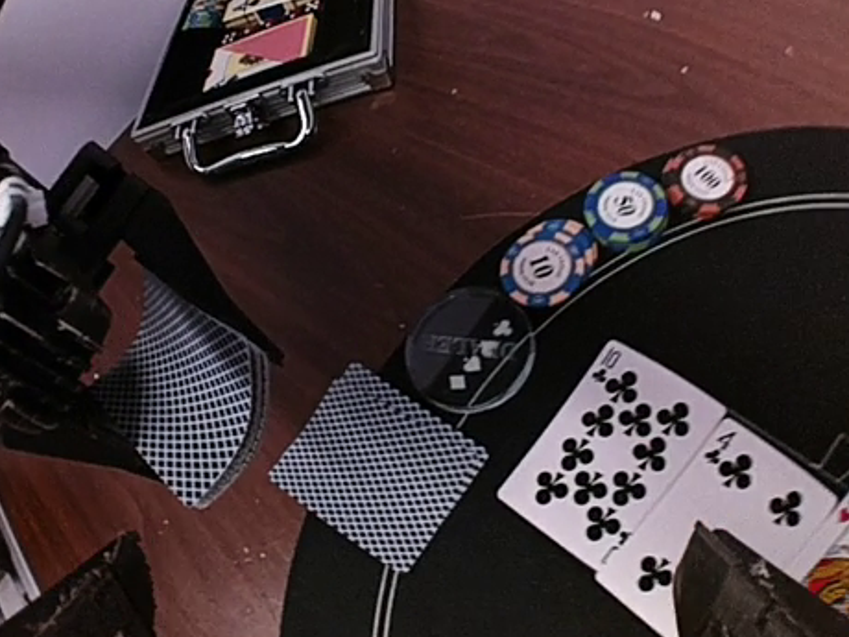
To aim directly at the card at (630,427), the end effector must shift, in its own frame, down.
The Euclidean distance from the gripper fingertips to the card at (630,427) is 17.4 cm.
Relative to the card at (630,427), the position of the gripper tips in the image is lower.
